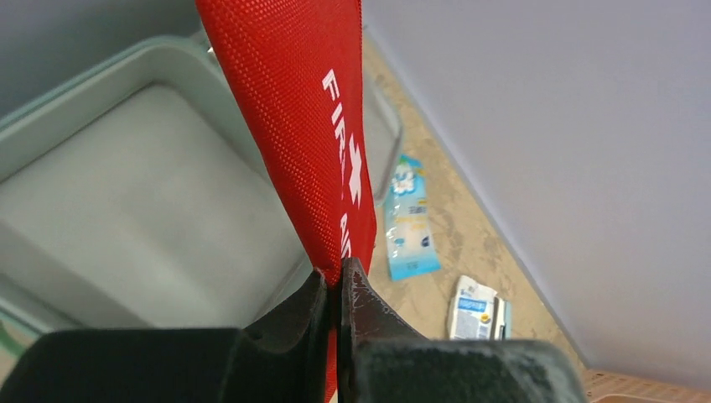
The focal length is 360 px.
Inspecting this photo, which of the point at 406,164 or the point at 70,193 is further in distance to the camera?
the point at 406,164

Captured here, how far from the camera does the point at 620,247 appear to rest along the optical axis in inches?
22.62

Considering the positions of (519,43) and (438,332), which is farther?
(438,332)

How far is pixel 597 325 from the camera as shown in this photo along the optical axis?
71.8 cm

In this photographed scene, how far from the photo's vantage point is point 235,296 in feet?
1.184

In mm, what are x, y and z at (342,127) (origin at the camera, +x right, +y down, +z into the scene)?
(-6, -26, 123)

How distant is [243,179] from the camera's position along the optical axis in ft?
1.248

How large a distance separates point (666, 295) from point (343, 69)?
0.715 meters

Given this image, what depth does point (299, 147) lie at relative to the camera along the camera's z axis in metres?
0.096

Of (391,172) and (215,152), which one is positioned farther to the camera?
(391,172)

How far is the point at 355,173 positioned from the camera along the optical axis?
0.150m

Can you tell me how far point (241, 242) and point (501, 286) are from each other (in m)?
0.478

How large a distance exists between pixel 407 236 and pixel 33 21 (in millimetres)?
423

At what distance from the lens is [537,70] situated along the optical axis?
0.471 m

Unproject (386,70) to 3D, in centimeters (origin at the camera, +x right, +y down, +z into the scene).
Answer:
(4.0, -20.9, 55.7)

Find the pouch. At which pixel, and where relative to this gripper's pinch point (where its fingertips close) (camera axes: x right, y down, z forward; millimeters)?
(294, 109), offset (-9, -49, -56)

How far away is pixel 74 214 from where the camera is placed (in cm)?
29.0

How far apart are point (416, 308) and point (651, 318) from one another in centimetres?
45.8
